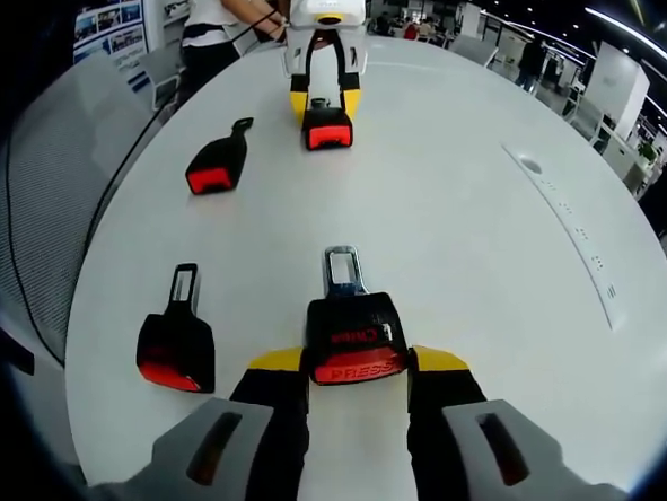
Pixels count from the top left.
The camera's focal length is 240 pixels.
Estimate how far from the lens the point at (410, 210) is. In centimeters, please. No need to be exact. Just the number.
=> 19
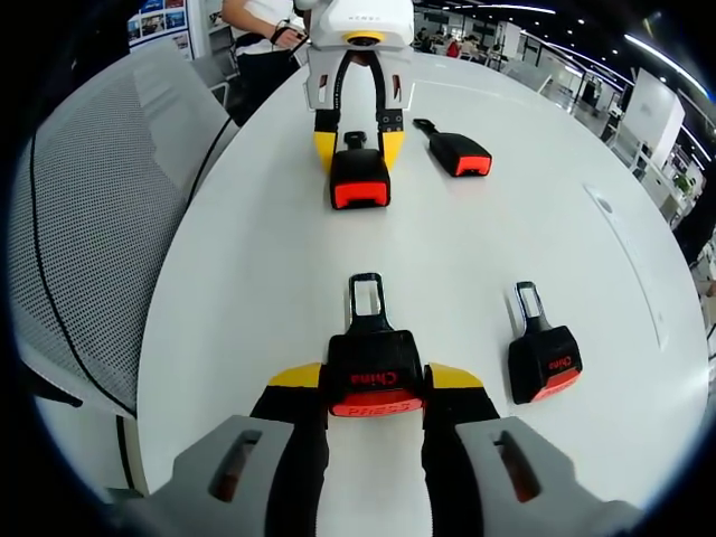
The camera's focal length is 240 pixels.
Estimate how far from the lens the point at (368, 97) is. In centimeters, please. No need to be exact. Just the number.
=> 39
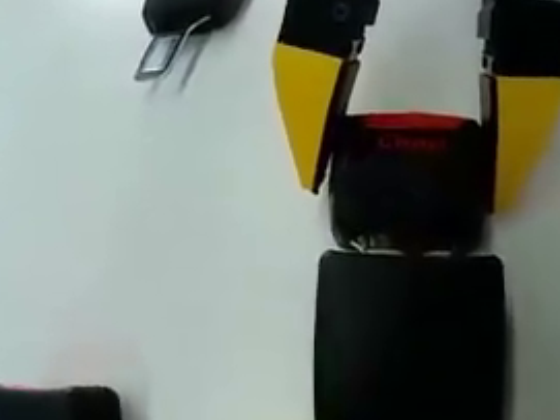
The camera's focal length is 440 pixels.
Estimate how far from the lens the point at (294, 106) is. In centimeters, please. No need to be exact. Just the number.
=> 13
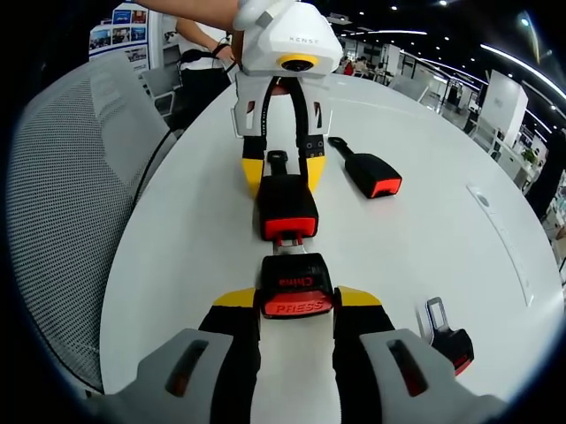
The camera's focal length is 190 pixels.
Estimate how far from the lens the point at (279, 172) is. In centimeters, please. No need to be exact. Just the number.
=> 23
